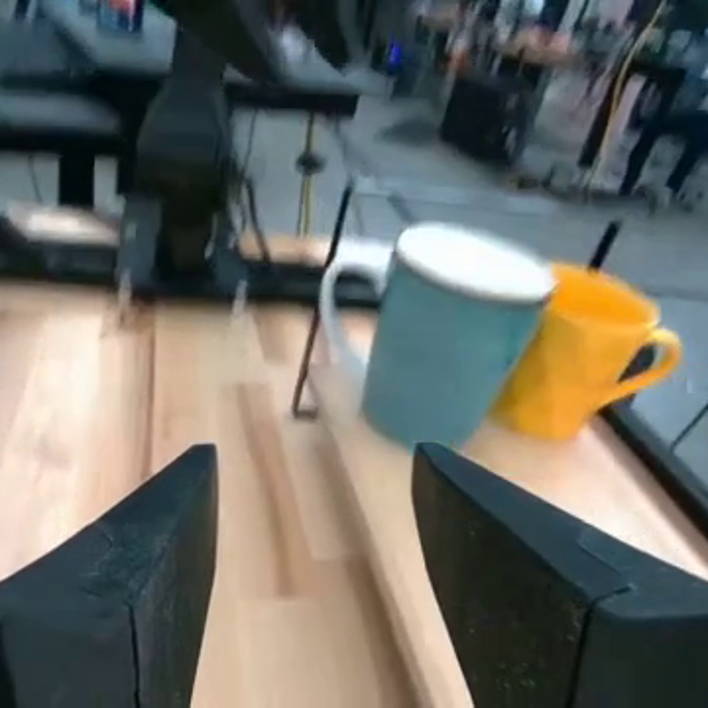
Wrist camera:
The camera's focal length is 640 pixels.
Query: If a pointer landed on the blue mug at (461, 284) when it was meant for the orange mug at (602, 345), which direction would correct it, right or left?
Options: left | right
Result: right
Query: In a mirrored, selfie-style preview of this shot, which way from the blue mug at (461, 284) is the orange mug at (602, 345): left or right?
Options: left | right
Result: left
